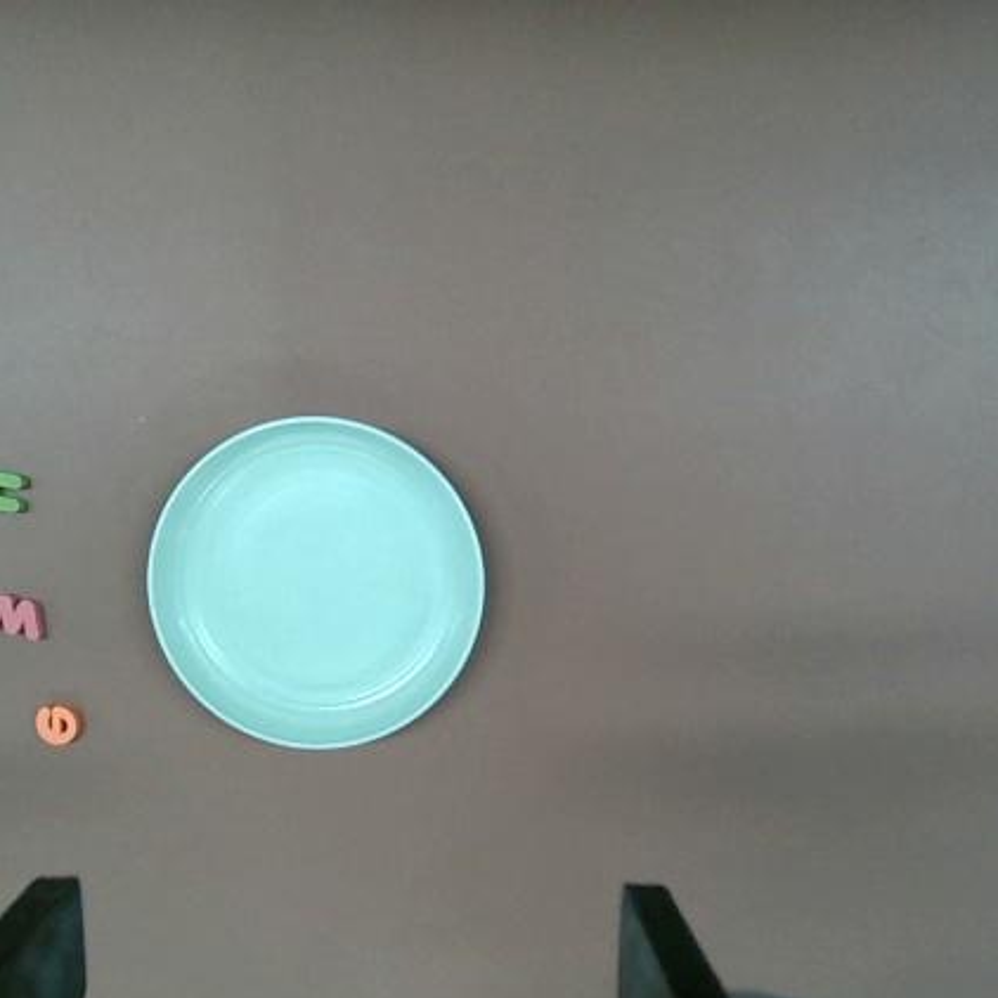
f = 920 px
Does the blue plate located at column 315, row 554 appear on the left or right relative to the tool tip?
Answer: Left
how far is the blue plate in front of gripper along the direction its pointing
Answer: 396 millimetres
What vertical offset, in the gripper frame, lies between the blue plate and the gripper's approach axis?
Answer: 24 millimetres up
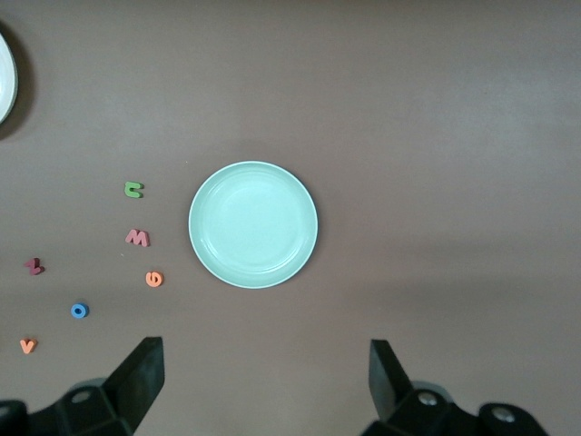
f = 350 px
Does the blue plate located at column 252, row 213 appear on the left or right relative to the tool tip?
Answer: Left
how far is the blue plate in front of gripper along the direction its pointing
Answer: 397 millimetres
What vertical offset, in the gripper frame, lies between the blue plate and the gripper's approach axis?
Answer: 24 millimetres up
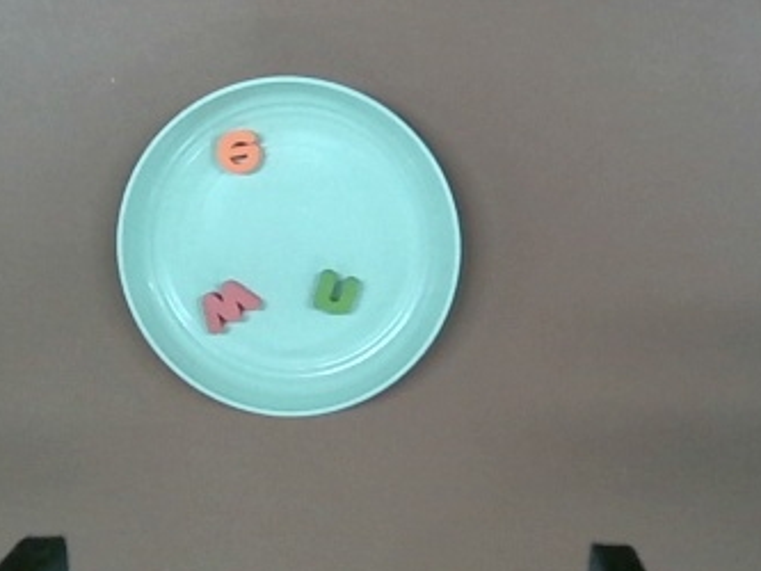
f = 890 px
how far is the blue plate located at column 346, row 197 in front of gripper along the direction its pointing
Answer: 366 millimetres
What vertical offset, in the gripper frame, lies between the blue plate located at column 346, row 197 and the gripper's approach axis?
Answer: 43 millimetres up
